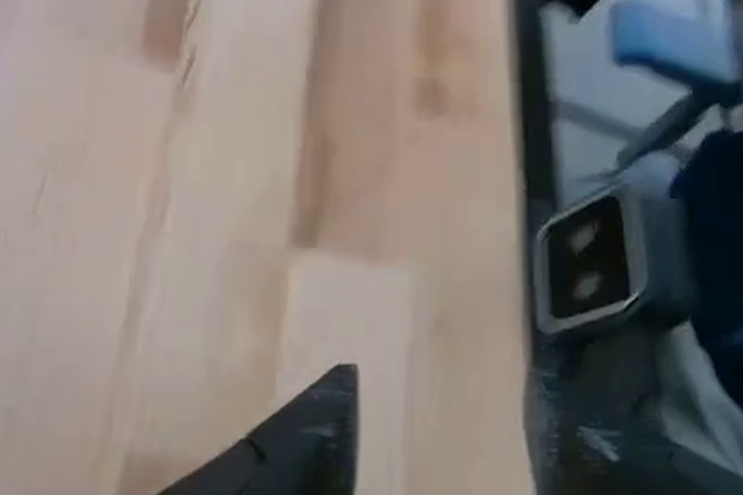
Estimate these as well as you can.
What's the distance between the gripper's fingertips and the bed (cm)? Not found.
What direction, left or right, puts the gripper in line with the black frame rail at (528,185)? Right.
